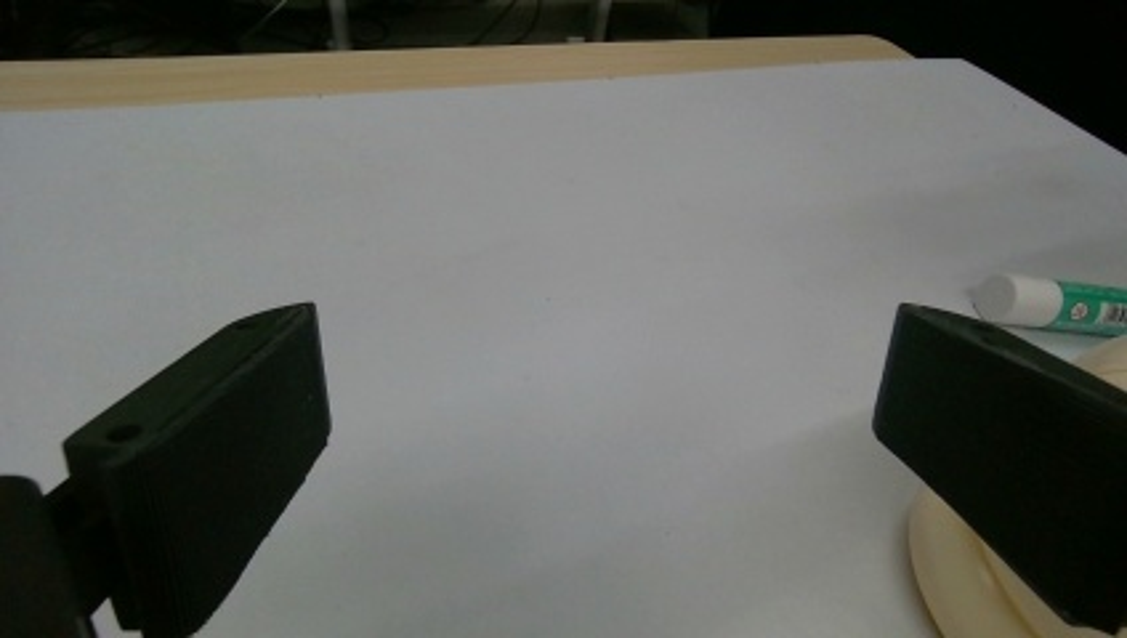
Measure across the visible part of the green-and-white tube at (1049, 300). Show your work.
Actual size ≈ 2.4 cm
Endpoints: (1046, 329), (1052, 281)
Size in the image = √((1052 − 1046)² + (329 − 281)²) = 48 px
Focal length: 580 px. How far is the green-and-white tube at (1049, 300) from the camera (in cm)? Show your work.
Distance from the camera = focal length × actual size / size in the image = 580 × 2.4 / 48 = 29.0 cm
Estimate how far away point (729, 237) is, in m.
0.310
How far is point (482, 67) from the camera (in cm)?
43.8
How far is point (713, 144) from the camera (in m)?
0.374
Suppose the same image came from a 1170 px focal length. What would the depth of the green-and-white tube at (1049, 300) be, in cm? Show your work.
Distance from the camera = focal length × actual size / size in the image = 1170 × 2.4 / 48 = 58.5 cm
